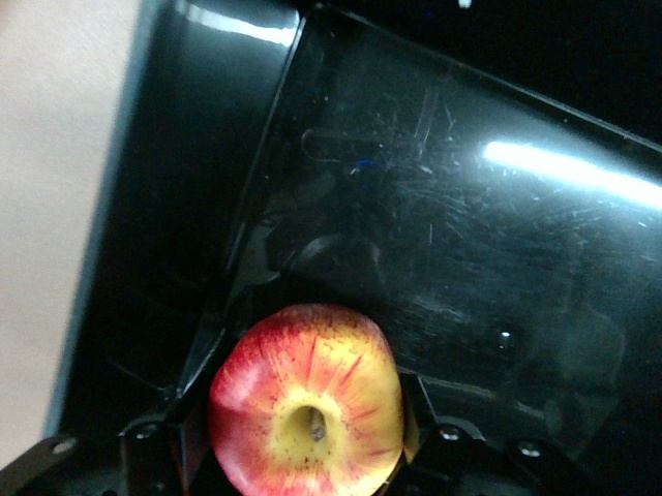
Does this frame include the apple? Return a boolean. True
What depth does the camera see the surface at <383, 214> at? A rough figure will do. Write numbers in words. Nineteen centimetres
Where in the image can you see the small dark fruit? No small dark fruit visible
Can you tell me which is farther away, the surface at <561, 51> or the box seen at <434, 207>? The box seen at <434, 207>
